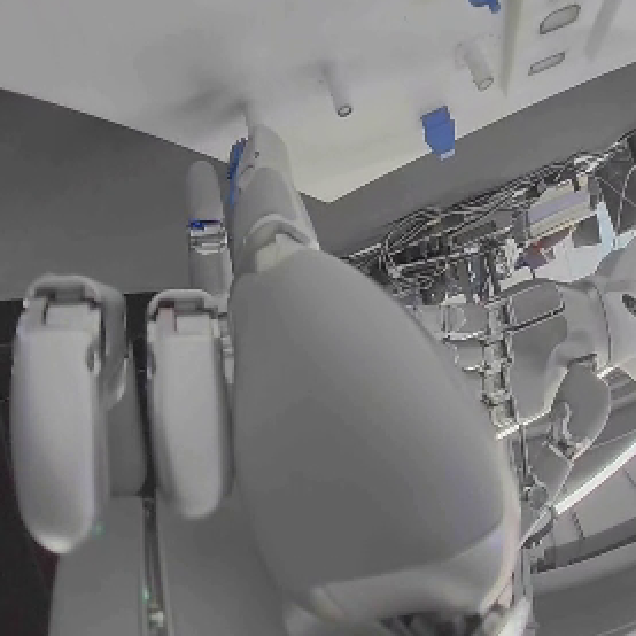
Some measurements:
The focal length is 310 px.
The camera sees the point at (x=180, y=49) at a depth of 8.2cm.
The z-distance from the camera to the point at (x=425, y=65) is 12.6cm.
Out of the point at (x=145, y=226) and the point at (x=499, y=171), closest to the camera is the point at (x=145, y=226).
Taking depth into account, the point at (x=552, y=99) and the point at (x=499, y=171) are 18.6cm apart.
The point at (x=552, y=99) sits 19.0cm from the camera.
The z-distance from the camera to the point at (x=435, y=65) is 12.7cm.
